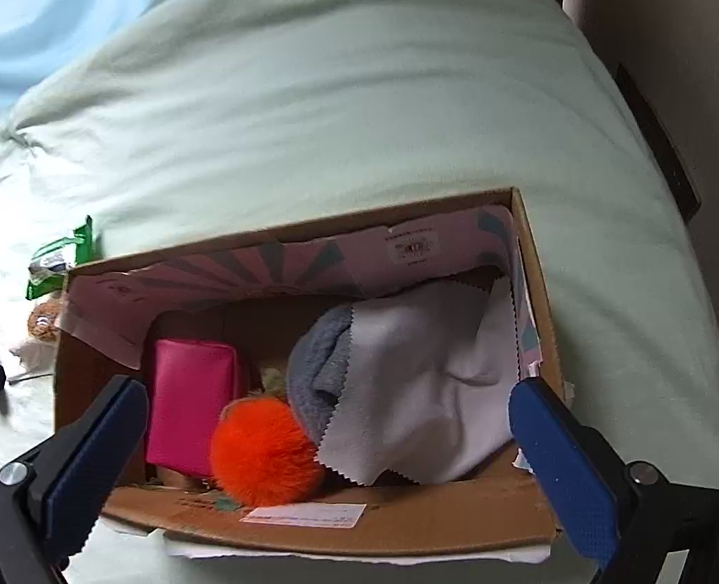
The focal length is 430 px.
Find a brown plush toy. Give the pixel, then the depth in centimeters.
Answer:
(44, 321), 33.1 centimeters

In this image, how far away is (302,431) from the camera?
222 millimetres

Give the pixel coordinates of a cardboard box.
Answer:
(394, 532)

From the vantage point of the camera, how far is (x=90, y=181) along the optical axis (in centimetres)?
41.2

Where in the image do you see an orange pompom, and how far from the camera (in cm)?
(262,455), 21.8 cm

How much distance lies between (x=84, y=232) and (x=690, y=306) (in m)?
0.520

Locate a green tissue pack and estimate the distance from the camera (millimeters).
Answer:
(53, 263), 344 millimeters

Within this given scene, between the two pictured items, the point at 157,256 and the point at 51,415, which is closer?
the point at 157,256

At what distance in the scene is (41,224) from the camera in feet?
1.377

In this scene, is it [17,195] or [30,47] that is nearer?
[17,195]

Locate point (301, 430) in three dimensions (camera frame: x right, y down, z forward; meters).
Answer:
(-0.030, 0.075, 0.221)

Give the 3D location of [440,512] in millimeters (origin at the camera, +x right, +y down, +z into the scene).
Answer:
(41, 110, 190)

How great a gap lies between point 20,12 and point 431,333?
3.318 ft

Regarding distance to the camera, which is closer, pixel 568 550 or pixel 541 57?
pixel 568 550

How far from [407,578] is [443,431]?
0.106 meters

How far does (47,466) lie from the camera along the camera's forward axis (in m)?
0.068

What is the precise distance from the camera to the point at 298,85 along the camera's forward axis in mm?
359

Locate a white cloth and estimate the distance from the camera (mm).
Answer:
[430,381], 226 mm

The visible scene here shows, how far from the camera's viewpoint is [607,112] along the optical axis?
0.909 ft

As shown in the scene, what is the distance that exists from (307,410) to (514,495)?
0.384ft

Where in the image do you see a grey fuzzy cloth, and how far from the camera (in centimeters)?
[317,368], 21.3 centimeters

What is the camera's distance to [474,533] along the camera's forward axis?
158 millimetres

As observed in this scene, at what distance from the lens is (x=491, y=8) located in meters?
0.328
